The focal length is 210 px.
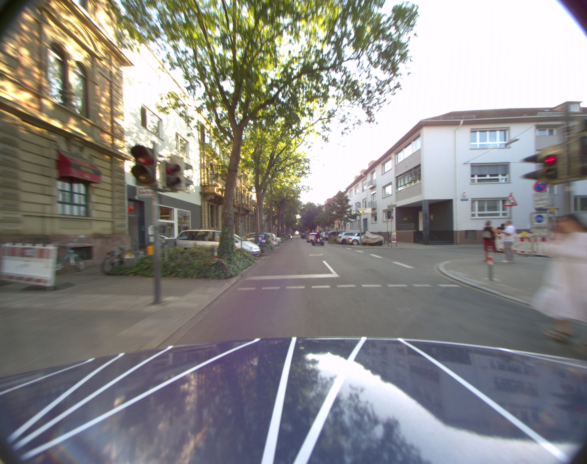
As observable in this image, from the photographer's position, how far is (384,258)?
40.8 feet

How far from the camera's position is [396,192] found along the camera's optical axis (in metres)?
23.4

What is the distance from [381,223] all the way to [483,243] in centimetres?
1957

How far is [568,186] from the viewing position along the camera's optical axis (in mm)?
4009

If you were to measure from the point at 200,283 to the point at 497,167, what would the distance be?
24.7 metres

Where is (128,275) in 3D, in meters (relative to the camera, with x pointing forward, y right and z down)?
(6.63, -5.33, 1.31)

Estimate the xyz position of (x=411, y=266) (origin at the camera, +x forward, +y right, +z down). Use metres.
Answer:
(9.58, 5.44, 1.49)

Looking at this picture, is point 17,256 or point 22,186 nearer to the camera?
point 17,256

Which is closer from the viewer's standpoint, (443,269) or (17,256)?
(17,256)

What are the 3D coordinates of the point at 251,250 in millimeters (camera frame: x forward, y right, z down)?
(11129, -2316, 874)

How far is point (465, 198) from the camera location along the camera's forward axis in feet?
58.8

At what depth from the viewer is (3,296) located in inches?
201

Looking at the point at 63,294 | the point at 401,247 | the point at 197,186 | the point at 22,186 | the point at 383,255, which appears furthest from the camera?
the point at 401,247

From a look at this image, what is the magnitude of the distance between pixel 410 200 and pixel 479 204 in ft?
24.7

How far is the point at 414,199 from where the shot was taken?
20.0 m

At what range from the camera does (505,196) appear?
1790cm

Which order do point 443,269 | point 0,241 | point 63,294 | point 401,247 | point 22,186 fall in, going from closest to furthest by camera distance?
point 63,294 → point 0,241 → point 22,186 → point 443,269 → point 401,247

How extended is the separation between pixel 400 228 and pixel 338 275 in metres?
18.2

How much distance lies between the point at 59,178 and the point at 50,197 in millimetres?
720

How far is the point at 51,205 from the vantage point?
7.12 m

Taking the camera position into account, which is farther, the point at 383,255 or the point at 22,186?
the point at 383,255

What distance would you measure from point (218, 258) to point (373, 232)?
88.8 ft

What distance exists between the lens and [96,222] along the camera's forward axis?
28.3ft
